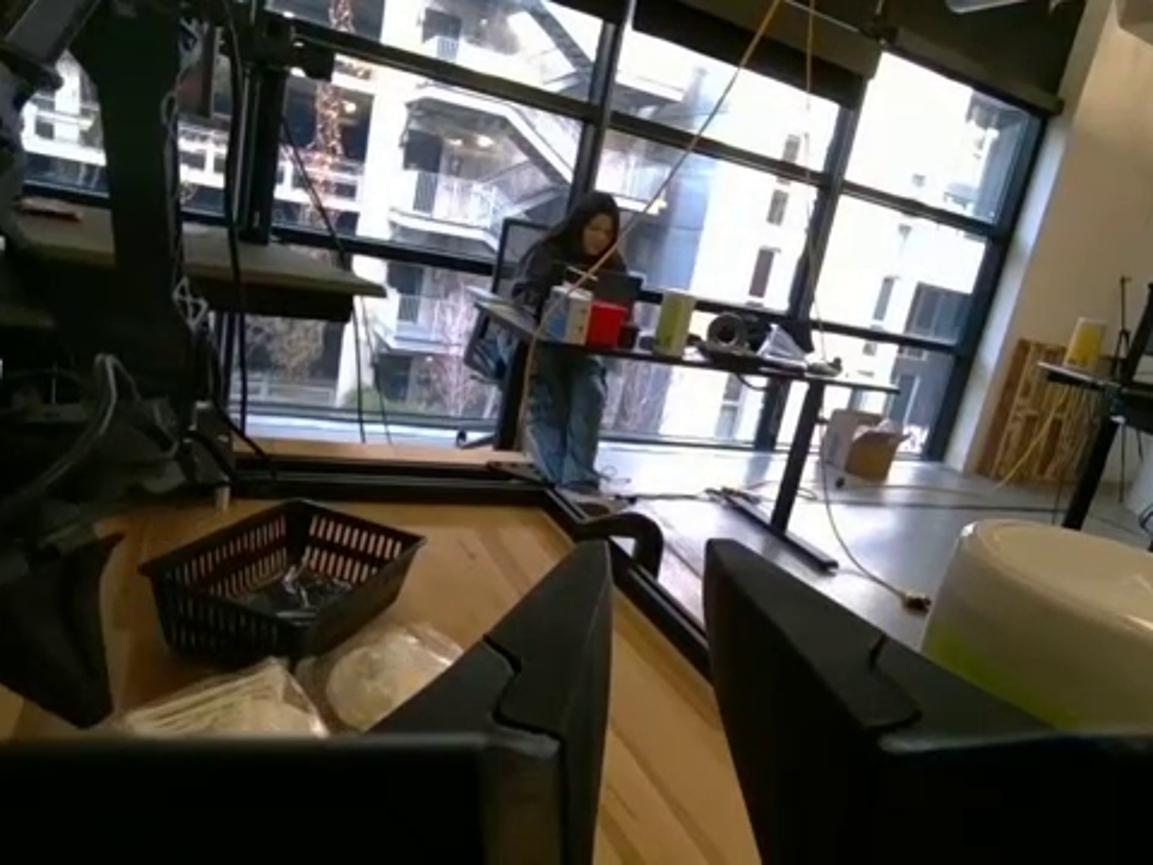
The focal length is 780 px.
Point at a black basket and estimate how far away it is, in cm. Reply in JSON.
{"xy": [351, 551], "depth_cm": 57.1}
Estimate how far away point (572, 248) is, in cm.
271.1
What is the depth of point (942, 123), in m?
4.265
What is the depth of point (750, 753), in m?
0.084
